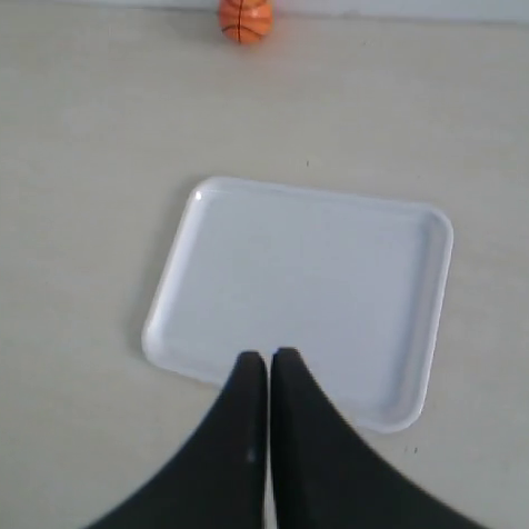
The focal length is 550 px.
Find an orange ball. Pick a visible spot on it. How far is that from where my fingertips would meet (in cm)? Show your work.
Where the fingertips would meet: pixel (263, 389), depth ≈ 12.0 cm
Orange ball: pixel (247, 19), depth ≈ 59.8 cm
Forward = object depth - fingertip depth = 59.8 - 12.0 = 47.8 cm
Right of the fingertips ≈ -2.0 cm
Down from the fingertips ≈ -27.6 cm
Straight-line distance = √(forward² + right² + down²) = √(47.8² + (-2.0)² + (-27.6)²) = 55.2 cm
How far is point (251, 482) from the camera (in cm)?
7.1
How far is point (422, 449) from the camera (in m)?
0.435
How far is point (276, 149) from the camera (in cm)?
58.0
